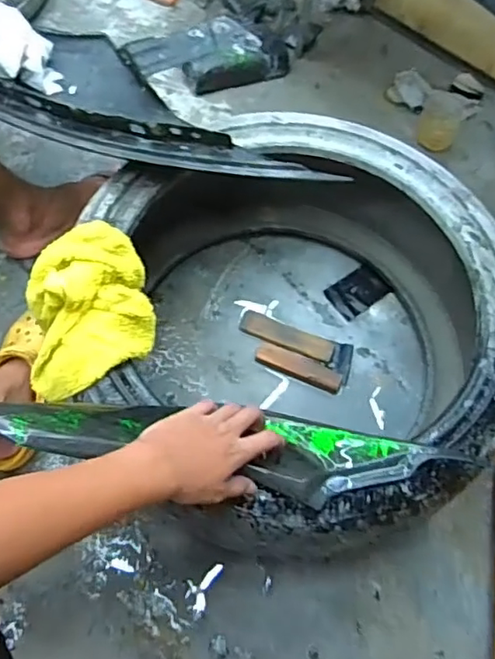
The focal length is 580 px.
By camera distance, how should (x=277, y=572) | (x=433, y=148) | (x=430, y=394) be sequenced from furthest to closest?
(x=433, y=148)
(x=430, y=394)
(x=277, y=572)

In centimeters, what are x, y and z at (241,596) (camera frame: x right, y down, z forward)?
(-0.8, 34.6, 75.1)

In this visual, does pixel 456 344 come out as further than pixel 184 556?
Yes

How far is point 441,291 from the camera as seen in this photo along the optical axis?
36.55 inches

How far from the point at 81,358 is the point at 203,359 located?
29.0 cm

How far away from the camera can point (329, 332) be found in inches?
37.23

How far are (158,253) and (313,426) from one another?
1.561ft

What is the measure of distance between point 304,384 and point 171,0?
3.059 ft

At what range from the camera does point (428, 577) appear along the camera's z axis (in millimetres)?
798

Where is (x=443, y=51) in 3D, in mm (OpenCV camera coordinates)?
(428, -608, 1272)

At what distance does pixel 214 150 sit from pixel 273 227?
313 millimetres

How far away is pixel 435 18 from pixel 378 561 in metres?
1.09

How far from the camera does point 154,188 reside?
77.2 centimetres

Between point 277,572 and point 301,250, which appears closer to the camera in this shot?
point 277,572

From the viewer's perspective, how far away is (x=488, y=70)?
1232 millimetres

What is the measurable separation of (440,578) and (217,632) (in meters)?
0.31

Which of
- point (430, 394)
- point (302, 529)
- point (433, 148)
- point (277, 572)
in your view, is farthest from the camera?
point (433, 148)

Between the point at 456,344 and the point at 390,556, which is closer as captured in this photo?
the point at 390,556

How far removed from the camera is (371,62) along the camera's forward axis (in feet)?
4.10

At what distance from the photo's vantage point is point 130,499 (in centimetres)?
43.5

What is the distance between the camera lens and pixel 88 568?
2.469 feet

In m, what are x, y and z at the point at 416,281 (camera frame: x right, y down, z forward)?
(0.275, -0.078, 0.947)

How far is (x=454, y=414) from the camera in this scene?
0.66 m
